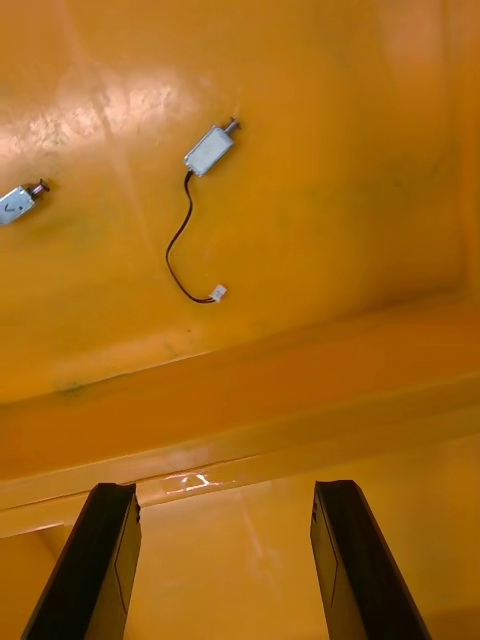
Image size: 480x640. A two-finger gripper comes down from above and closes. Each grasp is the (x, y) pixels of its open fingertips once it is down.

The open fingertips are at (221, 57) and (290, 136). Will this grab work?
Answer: No

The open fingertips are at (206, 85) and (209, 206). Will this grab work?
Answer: Yes

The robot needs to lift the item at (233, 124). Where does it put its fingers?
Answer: [[188, 118], [240, 173]]

